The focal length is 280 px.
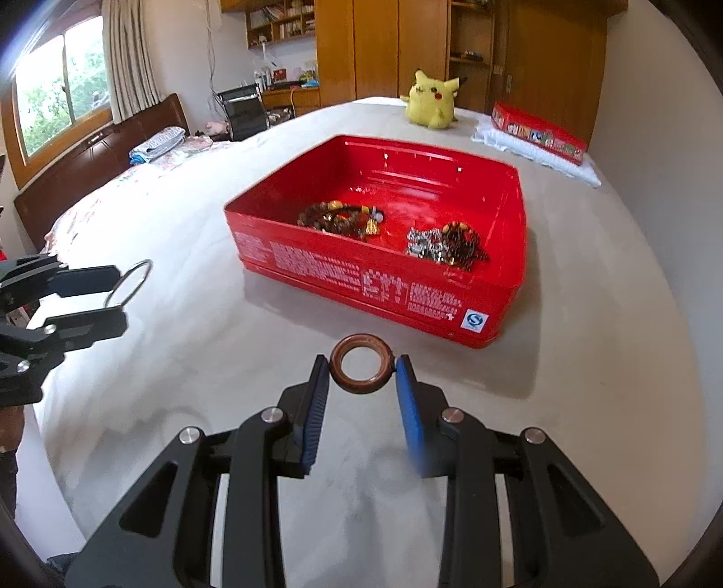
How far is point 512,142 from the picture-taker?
506 millimetres

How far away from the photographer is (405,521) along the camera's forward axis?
11.7cm

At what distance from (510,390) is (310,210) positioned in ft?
0.909

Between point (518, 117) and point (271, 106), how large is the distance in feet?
8.274

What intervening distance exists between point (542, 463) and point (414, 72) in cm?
227.6

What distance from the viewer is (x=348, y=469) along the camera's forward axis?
0.140 metres

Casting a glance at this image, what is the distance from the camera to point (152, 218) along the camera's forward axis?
354 millimetres

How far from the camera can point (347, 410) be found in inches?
6.53

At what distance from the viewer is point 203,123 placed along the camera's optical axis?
2.087 metres

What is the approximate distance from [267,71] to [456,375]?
3.569 m

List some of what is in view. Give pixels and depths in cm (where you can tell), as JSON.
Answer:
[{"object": "bed", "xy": [588, 317], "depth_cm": 20.6}, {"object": "red tin", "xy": [497, 317], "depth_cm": 16.6}, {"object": "brown ring", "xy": [362, 370]}]

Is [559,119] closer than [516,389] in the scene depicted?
No

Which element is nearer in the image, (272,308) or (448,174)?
(272,308)

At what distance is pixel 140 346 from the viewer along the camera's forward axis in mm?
194

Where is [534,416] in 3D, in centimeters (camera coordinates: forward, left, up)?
(15.3, -11.9, -8.3)

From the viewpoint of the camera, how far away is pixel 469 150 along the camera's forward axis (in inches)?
19.42

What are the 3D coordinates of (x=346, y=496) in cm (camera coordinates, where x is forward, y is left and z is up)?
(12.9, 0.9, -11.4)

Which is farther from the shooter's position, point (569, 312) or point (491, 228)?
point (491, 228)
